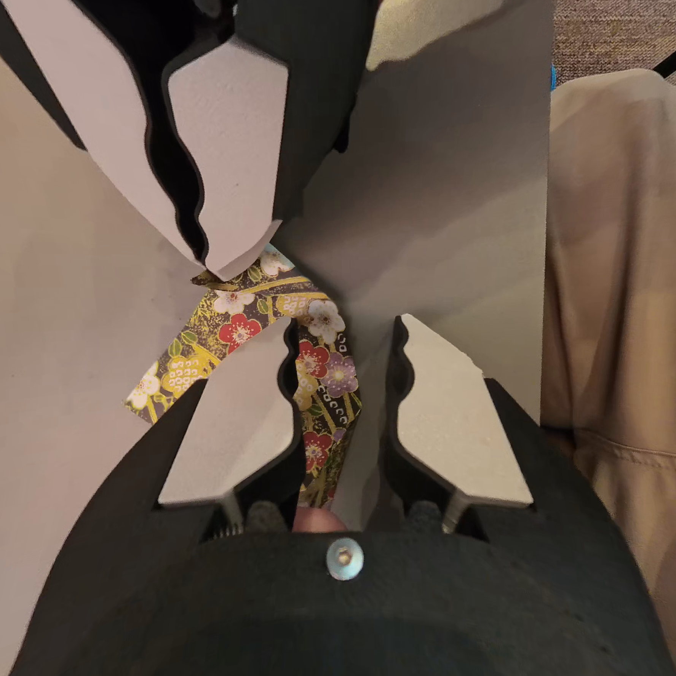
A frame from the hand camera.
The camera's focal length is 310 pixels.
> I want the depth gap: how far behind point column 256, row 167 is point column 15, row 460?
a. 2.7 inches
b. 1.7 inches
a.
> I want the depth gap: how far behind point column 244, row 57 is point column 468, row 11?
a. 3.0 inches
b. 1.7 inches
a.
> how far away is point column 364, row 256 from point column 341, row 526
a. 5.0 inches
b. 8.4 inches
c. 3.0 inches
a.
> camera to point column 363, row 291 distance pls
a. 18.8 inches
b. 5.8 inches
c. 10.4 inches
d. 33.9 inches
b.
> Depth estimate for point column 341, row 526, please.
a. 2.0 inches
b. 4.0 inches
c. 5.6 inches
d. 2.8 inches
c.
